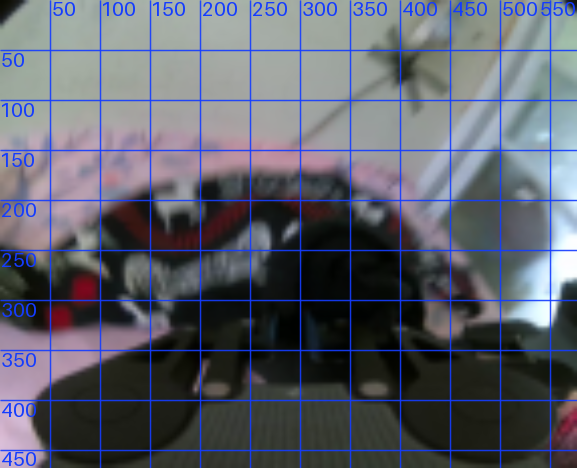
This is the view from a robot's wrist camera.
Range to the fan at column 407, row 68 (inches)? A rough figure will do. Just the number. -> 15
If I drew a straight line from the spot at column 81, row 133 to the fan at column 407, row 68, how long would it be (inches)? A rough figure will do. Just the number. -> 23
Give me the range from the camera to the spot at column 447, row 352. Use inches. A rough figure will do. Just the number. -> 3
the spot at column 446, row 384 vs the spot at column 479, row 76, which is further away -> spot at column 479, row 76
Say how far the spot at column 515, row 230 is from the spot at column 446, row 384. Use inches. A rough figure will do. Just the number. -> 24
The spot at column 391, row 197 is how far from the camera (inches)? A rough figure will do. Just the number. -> 22
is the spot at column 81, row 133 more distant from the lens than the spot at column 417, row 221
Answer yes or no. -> No
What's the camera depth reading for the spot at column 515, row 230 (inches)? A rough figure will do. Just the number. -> 18
